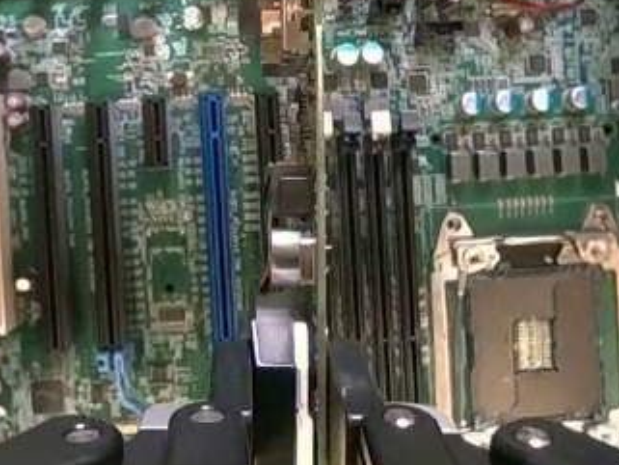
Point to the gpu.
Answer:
[290,253]

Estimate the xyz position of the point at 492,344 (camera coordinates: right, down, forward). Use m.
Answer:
(0.067, 0.041, 0.295)

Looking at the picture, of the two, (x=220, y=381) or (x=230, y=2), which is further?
(x=230, y=2)

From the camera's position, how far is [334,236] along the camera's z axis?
0.930 ft

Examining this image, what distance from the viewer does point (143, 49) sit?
27.2cm

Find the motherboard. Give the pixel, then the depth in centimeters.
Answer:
(162, 274), 27.9 centimeters

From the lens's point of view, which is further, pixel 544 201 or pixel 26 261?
pixel 544 201

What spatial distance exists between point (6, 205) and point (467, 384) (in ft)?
0.598

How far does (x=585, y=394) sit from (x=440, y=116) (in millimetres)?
117

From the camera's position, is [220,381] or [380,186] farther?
[380,186]

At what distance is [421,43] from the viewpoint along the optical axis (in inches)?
11.21

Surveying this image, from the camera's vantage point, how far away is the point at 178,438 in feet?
0.348

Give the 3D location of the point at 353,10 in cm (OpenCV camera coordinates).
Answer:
(1.6, -8.3, 28.0)

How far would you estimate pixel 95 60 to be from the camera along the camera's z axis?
10.65 inches

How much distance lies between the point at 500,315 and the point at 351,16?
0.124 metres

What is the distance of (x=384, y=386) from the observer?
0.943 feet

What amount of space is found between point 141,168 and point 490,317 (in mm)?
141

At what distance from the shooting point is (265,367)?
0.464 ft

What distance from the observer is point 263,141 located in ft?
0.887
